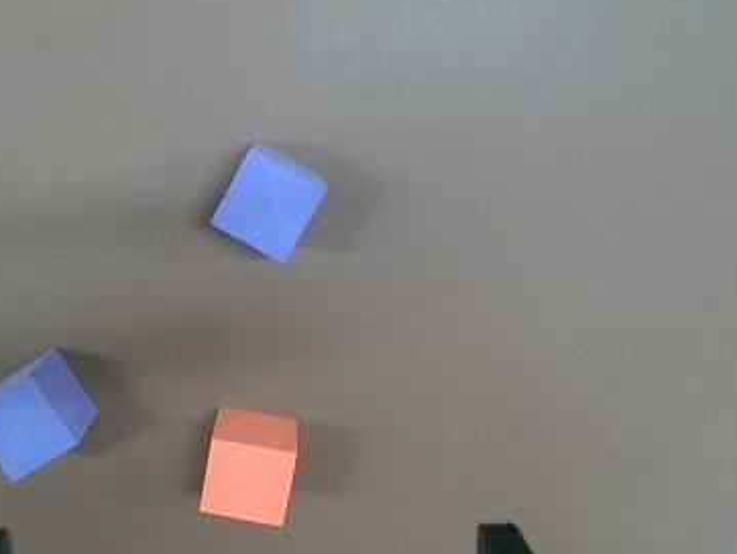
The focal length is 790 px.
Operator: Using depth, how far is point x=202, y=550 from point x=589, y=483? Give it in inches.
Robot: Around 12.5 inches, point to point.
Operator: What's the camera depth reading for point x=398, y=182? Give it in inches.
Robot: 22.8 inches from the camera.
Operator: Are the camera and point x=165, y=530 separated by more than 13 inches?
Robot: yes
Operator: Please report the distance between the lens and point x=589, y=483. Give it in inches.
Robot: 25.6 inches from the camera.
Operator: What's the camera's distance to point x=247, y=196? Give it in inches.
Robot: Close to 20.6 inches.
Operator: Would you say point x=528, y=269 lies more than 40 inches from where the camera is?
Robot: no
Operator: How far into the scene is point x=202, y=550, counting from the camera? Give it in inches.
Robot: 25.3 inches.
